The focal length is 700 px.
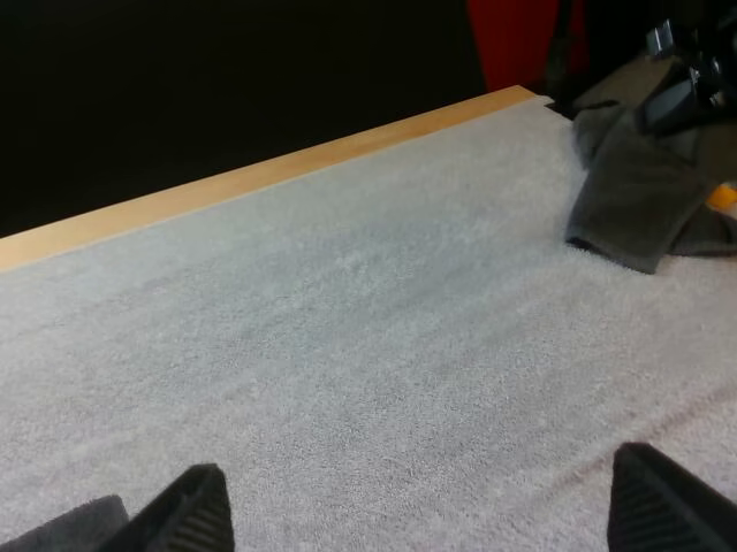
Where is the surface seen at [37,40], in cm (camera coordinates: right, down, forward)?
(-27.2, -19.4, 55.3)

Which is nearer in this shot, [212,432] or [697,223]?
[212,432]

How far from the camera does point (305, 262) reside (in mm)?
511

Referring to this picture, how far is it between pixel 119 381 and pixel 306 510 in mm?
142

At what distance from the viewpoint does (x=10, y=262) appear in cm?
48.6

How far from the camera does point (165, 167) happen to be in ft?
2.128

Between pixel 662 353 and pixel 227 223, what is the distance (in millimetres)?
332

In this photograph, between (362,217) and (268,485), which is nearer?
(268,485)

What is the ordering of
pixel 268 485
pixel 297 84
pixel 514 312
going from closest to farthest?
pixel 268 485 → pixel 514 312 → pixel 297 84

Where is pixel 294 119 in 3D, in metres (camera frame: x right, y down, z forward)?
(-0.090, -0.169, 0.704)

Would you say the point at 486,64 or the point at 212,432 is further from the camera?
the point at 486,64

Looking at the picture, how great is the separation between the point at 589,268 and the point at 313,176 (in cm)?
24.1

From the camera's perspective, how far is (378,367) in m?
0.449

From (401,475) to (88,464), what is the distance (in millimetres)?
170

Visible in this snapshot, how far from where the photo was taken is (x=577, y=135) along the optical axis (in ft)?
2.318

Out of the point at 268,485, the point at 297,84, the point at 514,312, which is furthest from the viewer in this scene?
the point at 297,84

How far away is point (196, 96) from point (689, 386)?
0.478 metres

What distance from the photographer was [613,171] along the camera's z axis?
63.8 centimetres

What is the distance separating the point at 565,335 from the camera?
502 millimetres

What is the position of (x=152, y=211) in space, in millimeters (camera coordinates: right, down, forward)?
(-176, -59, 537)

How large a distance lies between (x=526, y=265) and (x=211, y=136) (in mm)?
318

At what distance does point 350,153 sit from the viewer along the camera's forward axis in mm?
623

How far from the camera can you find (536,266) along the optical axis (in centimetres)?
56.2
